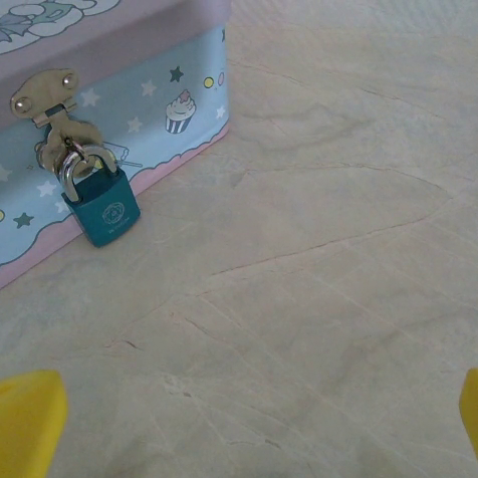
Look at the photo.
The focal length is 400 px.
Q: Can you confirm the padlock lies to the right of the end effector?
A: No
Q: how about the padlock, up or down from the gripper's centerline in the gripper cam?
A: Up
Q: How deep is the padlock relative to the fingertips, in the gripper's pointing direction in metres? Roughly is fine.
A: ~0.08 m
